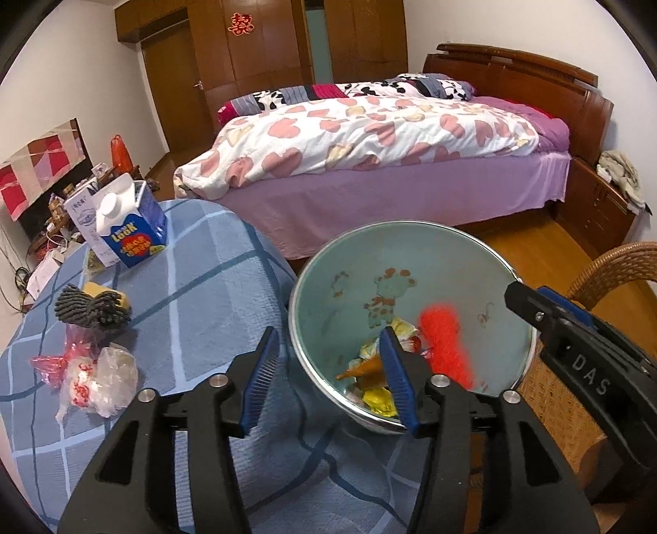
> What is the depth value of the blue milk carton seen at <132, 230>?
It's 24.3 cm away.
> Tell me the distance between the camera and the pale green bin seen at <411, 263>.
30.5 cm, roughly.
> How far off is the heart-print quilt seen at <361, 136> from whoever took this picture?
About 66.8 cm.
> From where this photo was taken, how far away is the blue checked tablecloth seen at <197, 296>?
Its depth is about 21.0 cm.
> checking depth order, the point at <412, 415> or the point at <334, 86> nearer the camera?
The point at <412, 415> is the nearer one.
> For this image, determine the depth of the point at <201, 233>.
About 27.4 cm.
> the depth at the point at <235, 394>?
Maybe 7.1 cm.
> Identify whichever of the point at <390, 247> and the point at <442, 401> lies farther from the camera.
The farther one is the point at <390, 247>.
